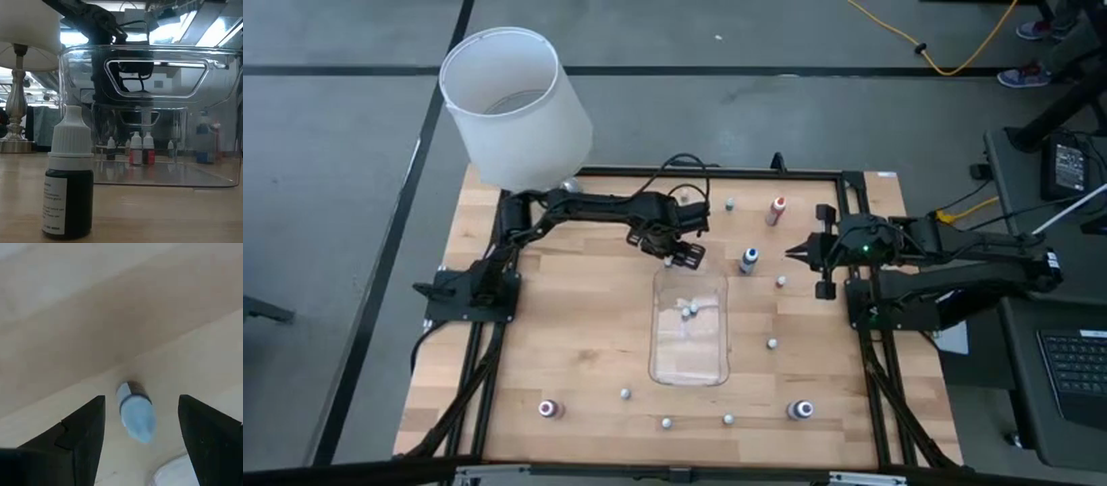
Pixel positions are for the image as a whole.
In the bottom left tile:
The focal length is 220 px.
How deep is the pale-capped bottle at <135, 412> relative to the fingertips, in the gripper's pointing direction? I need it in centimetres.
It's 1.7 centimetres.
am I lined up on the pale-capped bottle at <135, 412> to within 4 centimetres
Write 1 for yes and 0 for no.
1
